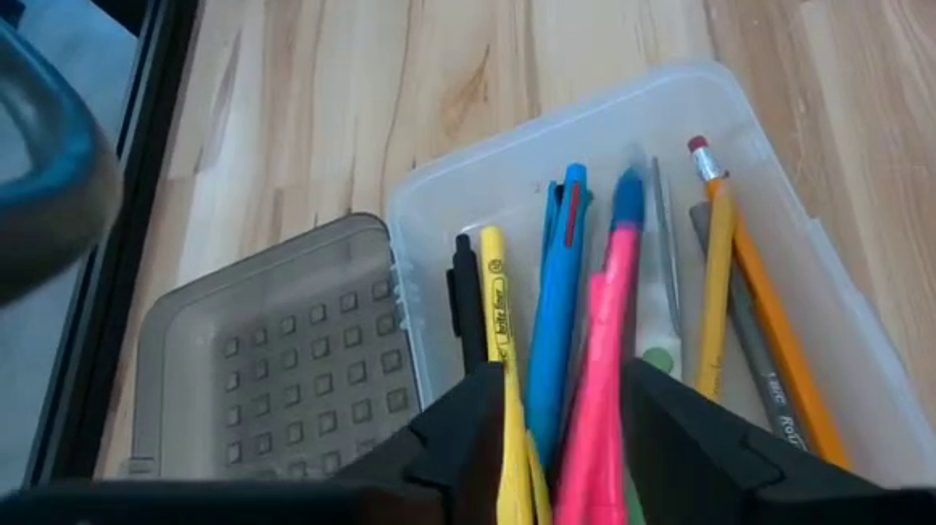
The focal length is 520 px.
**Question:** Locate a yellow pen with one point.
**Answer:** (500, 345)

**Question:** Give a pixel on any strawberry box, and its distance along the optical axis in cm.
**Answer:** No strawberry box in view.

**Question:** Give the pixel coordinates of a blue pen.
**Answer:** (558, 306)

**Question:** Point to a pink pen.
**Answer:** (598, 405)

